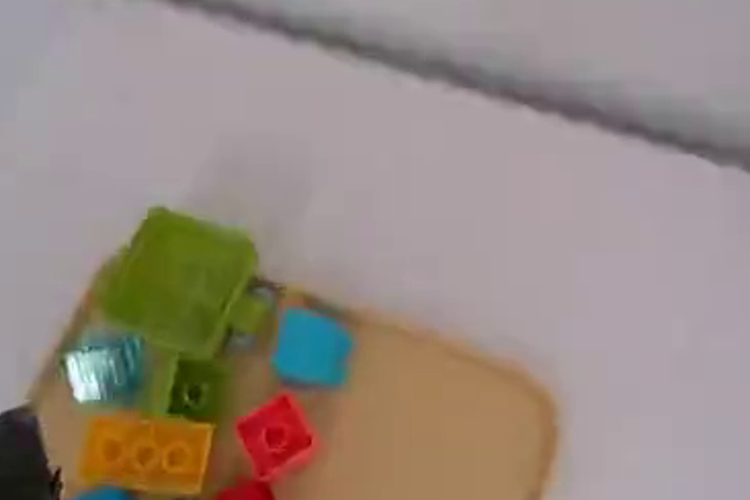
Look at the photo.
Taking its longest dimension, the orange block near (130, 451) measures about 6.2 centimeters.
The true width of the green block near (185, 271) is 6.7 centimeters.
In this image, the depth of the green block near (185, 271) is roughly 42.0 centimeters.
